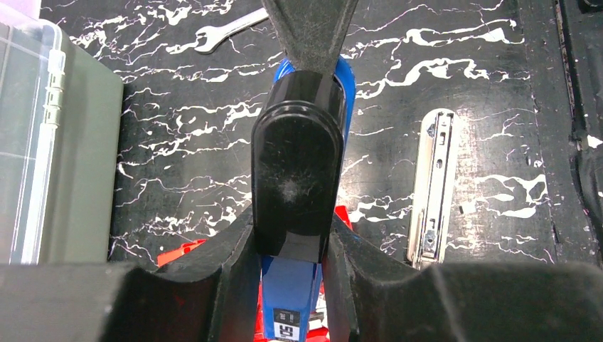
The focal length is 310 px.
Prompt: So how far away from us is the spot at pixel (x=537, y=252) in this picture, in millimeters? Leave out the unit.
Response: 269

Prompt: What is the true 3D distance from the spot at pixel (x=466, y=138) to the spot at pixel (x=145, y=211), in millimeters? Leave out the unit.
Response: 386

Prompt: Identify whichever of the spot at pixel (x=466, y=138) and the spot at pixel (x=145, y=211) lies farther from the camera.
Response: spot at pixel (x=145, y=211)

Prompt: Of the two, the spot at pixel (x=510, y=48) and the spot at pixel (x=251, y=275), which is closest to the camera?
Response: spot at pixel (x=251, y=275)

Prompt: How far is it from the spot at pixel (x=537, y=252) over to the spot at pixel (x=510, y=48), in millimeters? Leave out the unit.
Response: 197

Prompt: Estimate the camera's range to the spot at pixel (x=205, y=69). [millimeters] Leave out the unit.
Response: 406

